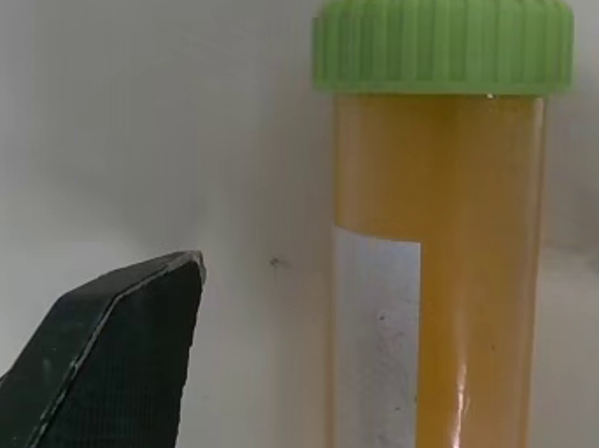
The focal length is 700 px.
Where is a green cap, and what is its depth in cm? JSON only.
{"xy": [396, 39], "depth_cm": 8.4}
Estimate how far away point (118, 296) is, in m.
0.074
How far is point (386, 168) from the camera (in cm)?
8.9
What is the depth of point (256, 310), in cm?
11.3
